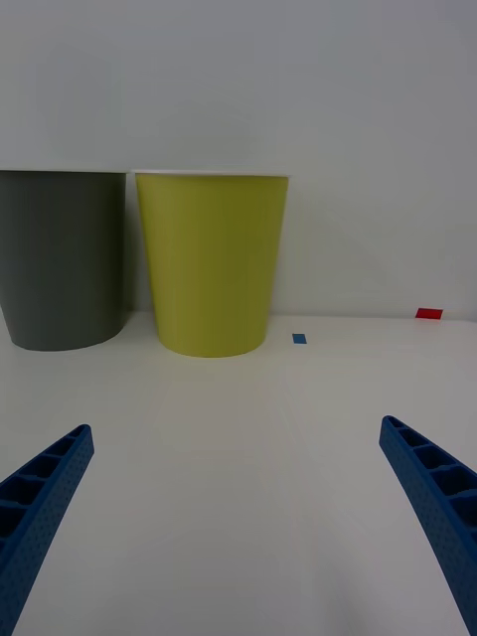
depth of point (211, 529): 26.3 centimeters
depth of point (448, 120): 57.0 centimeters
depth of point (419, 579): 23.3 centimeters
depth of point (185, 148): 58.5 centimeters
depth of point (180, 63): 54.1 centimeters
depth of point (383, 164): 59.4 centimeters
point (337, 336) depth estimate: 59.7 centimeters
